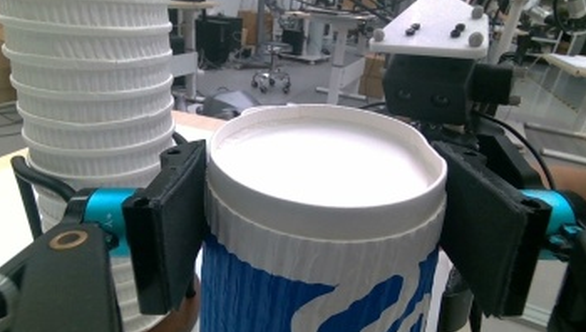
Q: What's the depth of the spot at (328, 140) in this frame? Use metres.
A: 0.108m
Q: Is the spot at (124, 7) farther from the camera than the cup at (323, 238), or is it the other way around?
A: The spot at (124, 7)
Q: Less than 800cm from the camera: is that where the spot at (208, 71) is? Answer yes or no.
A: Yes
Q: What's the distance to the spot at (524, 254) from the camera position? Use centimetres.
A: 7.0cm
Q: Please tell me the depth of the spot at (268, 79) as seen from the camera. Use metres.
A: 3.439m
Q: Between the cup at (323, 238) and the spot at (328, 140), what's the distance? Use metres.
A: 0.042m
